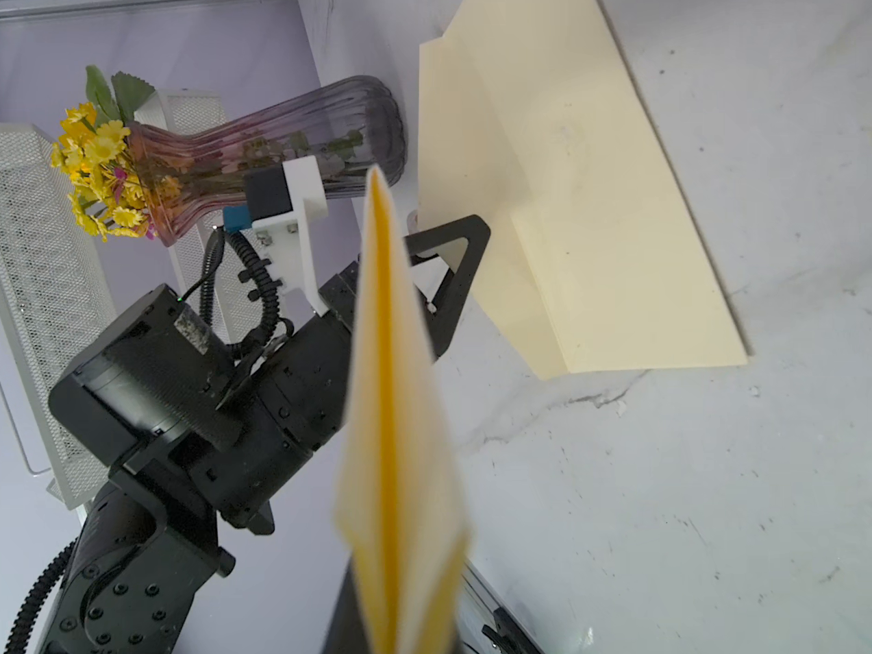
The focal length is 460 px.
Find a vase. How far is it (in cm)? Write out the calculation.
Location: (338, 124)
Opposite edges: (141, 186), (400, 118)
Span in pixels = √((400 - 141)² + (186 - 118)²) = 268 px
True span ≈ 21.5 cm
Depth = focal length × true span / span in pixels = 460 × 21.5 / 268 = 36.9 cm
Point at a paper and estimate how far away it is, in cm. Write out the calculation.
Location: (540, 147)
Opposite edges: (419, 212), (644, 113)
Span in pixels = √((644 - 419)² + (212 - 113)²) = 246 px
True span ≈ 13.8 cm
Depth = focal length × true span / span in pixels = 460 × 13.8 / 246 = 25.8 cm
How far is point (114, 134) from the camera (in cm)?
32.9
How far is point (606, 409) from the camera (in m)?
0.26
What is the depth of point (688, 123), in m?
0.18
